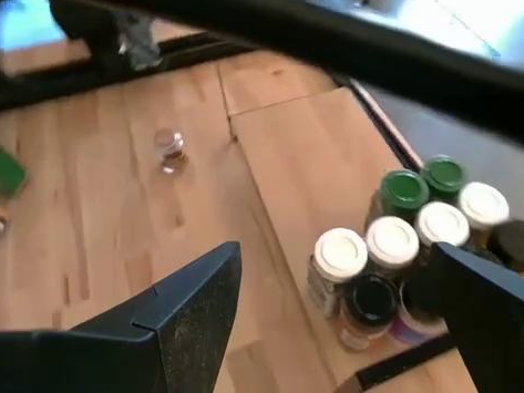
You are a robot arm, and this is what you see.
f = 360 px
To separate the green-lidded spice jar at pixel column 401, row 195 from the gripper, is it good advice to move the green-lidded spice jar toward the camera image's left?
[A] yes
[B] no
B
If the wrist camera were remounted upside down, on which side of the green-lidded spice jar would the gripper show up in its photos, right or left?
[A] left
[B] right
B
